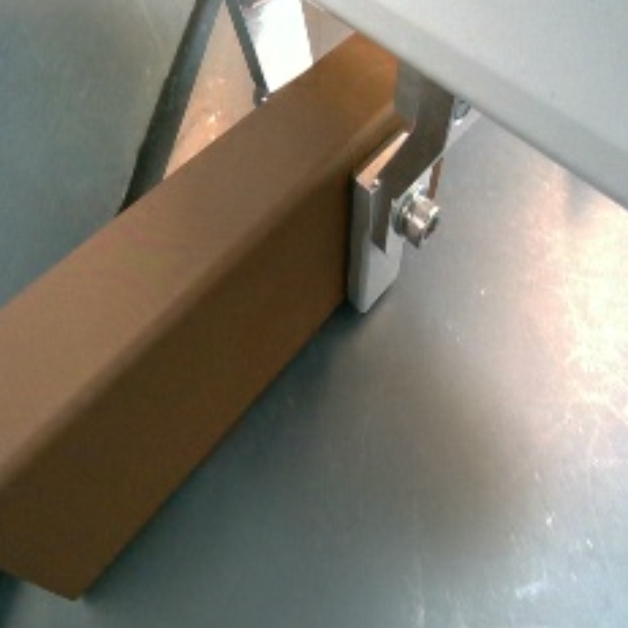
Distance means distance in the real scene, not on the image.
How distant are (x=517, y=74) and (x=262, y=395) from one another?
0.094 m

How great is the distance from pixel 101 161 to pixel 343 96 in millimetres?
88

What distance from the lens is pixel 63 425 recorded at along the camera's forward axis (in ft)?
0.273

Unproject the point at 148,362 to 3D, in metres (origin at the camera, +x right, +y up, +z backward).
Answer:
(-0.036, -0.008, -0.093)

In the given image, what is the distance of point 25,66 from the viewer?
139 mm

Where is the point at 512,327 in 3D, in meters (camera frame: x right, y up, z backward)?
(0.068, -0.004, -0.144)

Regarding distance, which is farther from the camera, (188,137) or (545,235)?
(188,137)

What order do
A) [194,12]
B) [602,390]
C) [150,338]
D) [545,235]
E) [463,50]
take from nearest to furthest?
[463,50]
[150,338]
[602,390]
[545,235]
[194,12]

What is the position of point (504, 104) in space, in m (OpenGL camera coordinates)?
(0.031, 0.025, -0.069)

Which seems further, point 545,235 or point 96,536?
point 545,235

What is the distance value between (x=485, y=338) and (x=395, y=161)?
0.185 feet

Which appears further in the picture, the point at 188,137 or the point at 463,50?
the point at 188,137

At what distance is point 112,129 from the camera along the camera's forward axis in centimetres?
15.6

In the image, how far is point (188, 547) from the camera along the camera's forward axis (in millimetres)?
112

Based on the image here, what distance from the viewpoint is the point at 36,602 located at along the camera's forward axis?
106 mm

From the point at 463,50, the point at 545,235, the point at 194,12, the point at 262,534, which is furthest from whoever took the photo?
the point at 194,12

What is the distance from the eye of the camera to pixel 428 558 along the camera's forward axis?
11.2 cm

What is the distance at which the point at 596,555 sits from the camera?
112mm

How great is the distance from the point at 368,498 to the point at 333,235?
2.28 inches

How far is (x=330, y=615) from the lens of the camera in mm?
105

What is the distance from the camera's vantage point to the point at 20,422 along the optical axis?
0.267ft

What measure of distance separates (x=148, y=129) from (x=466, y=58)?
0.444 ft
